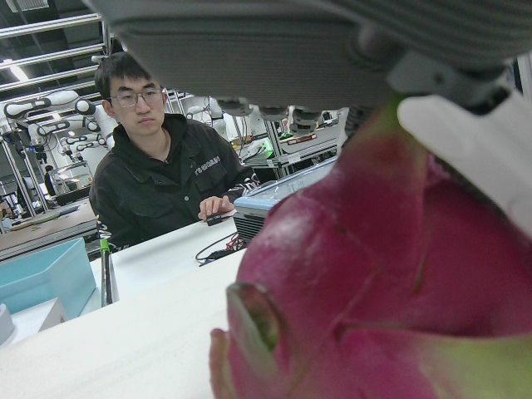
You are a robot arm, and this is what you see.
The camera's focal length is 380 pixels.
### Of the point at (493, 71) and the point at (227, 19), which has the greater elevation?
It's the point at (227, 19).

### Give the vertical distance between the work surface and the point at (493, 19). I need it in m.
Its height is 0.130 m.

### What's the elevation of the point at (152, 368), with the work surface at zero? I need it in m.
Its height is 0.000 m.

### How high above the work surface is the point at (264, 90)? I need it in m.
It's 0.133 m up.

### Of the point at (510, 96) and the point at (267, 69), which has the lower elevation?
It's the point at (510, 96).

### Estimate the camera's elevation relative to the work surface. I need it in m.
The camera is at 0.123 m.

